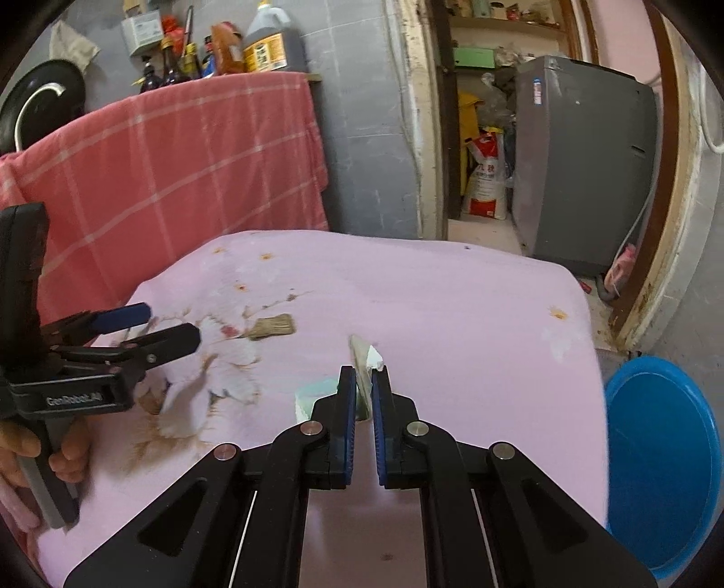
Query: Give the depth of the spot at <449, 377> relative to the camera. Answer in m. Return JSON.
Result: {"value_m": 0.14}
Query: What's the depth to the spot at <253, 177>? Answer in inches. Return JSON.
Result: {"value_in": 16}
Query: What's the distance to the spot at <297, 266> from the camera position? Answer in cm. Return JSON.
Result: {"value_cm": 26}
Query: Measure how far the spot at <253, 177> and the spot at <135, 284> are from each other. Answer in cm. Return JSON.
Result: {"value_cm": 26}
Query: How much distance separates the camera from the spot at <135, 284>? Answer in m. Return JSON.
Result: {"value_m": 0.28}
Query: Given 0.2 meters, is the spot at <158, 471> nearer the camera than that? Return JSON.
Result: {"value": true}
